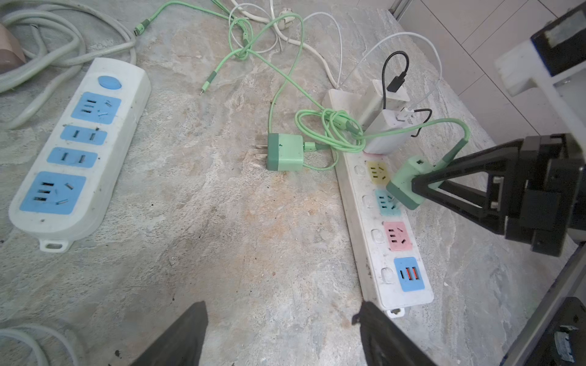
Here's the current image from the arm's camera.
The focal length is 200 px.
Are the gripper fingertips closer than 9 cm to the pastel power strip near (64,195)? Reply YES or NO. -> NO
